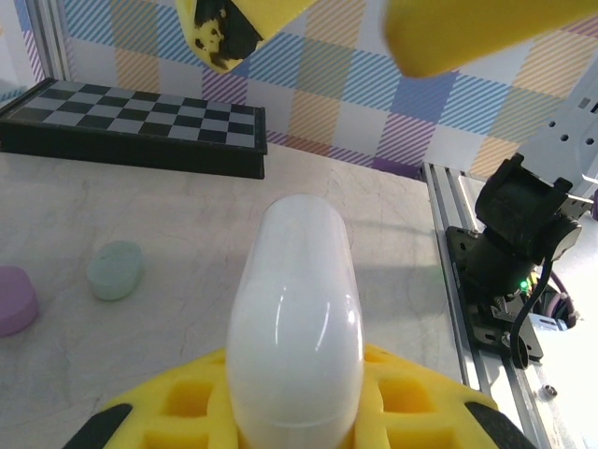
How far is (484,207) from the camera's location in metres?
0.366

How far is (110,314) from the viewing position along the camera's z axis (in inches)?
12.42

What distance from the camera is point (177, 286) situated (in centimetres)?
35.3

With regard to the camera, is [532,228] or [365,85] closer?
[532,228]

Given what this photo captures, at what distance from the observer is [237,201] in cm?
48.3

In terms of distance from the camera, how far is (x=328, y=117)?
0.680 meters

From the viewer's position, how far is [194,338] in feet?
1.024

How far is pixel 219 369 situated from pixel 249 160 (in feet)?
1.540

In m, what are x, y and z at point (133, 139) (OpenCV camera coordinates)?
(-0.216, -0.115, 0.490)

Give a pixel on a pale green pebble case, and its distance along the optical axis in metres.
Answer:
(116, 270), 0.324 metres

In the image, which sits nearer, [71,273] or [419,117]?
[71,273]

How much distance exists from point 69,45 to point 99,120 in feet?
1.045

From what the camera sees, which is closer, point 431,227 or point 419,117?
point 431,227

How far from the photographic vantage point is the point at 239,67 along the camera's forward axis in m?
0.661

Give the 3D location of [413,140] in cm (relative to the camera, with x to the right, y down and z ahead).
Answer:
(22.0, -15.6, 67.4)

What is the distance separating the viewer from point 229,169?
0.526m

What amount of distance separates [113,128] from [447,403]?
0.537 meters

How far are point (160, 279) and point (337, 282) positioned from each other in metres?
0.329
